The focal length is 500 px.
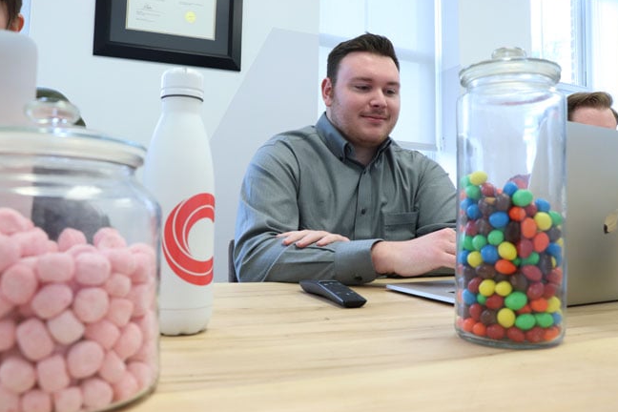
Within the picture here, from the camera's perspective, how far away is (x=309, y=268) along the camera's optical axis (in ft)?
3.33

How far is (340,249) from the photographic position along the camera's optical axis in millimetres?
1021

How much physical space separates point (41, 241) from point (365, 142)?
4.55 ft

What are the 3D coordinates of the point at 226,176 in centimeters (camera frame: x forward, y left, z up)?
(199, 33, 12)

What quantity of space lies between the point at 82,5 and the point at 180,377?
1754 mm

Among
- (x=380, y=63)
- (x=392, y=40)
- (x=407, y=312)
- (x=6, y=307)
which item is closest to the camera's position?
(x=6, y=307)

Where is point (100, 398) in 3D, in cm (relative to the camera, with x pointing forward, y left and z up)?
(29, 12, -11)

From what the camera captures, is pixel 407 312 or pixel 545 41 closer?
pixel 407 312

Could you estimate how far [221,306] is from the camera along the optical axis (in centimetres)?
67

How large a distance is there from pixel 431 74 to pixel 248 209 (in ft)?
5.61

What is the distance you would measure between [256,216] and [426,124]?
1627 mm

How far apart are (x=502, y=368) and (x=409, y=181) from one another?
4.11 feet

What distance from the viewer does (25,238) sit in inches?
11.5

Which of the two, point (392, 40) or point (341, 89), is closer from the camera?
point (341, 89)

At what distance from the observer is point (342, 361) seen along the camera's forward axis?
422 mm

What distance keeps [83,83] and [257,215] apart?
0.98 metres

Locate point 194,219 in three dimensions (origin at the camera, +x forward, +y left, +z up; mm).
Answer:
(482, 111, -13)

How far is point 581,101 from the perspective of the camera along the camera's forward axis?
74.7 inches

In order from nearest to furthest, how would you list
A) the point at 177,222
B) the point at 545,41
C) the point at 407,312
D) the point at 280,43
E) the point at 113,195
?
1. the point at 113,195
2. the point at 177,222
3. the point at 407,312
4. the point at 280,43
5. the point at 545,41

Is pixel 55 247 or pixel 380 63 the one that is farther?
pixel 380 63

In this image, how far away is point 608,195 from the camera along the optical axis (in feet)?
2.32

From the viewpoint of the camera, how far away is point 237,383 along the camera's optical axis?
36cm

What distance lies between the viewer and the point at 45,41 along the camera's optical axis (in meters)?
1.71
